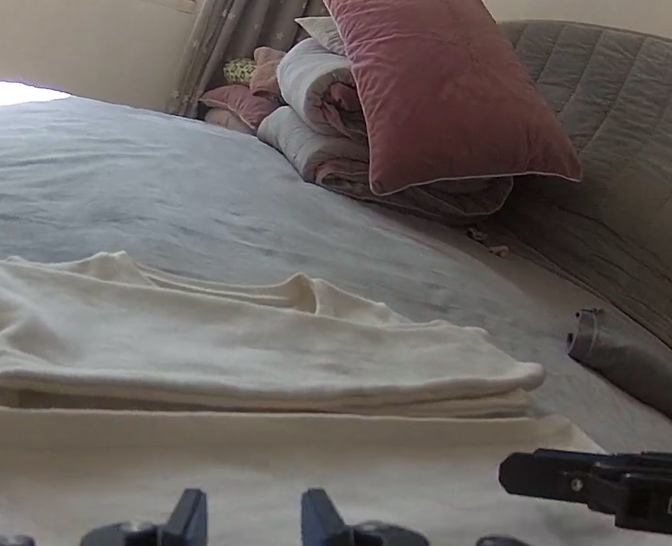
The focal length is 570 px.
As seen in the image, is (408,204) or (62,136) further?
(408,204)

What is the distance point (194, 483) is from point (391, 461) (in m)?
0.089

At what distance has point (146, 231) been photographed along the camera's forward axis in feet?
1.360

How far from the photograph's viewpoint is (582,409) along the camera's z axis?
0.395 metres

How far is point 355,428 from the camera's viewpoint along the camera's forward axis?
0.228m

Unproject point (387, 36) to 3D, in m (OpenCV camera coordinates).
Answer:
(0.112, -0.462, 1.044)

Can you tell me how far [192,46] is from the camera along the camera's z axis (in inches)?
90.44

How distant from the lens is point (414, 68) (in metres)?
1.004

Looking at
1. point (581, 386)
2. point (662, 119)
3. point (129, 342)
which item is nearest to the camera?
point (129, 342)

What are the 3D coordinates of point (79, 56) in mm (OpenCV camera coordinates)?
(-1090, -1015, 2239)

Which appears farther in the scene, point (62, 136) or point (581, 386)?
point (62, 136)

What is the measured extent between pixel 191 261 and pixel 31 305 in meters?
0.173

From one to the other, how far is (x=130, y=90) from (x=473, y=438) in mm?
2518

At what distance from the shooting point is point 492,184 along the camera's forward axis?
1173 millimetres

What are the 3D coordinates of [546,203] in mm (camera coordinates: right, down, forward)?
(484, -169, 1244)

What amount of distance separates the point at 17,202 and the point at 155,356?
0.250 metres

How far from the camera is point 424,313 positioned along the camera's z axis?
1.511 feet

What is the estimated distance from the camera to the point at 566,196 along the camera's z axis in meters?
1.203

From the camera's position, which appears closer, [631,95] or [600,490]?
[600,490]

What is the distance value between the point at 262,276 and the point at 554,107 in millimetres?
1173

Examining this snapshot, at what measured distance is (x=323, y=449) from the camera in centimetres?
21.4

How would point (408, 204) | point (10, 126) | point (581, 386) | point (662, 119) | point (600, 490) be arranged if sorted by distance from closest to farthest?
1. point (600, 490)
2. point (581, 386)
3. point (10, 126)
4. point (408, 204)
5. point (662, 119)

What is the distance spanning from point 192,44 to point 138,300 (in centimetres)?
233.5
